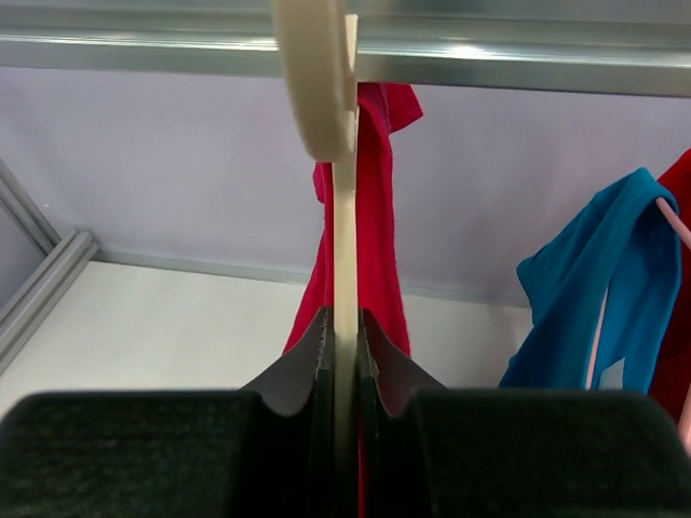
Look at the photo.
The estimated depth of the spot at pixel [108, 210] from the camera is 27 in.
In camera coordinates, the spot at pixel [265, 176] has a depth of 23 in.
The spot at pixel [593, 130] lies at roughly 18 in from the camera.
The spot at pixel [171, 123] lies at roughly 21 in from the camera.
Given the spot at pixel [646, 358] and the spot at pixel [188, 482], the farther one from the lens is the spot at pixel [646, 358].
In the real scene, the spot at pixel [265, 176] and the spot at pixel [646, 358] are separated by 19 in, point to point.
